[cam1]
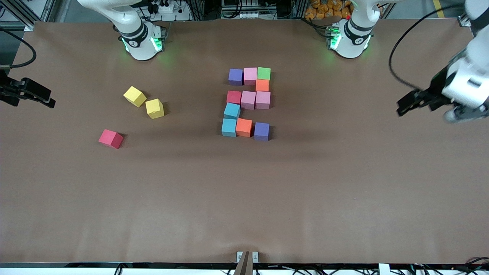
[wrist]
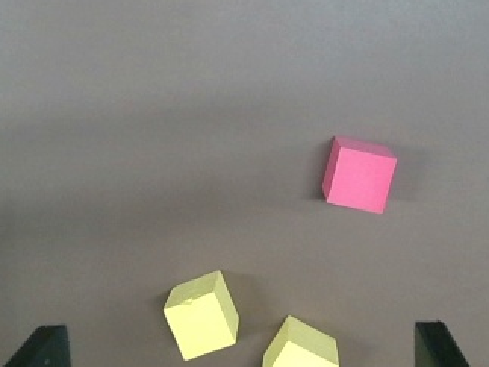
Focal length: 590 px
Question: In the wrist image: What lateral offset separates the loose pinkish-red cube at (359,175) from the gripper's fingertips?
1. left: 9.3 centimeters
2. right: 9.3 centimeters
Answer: 2. right: 9.3 centimeters

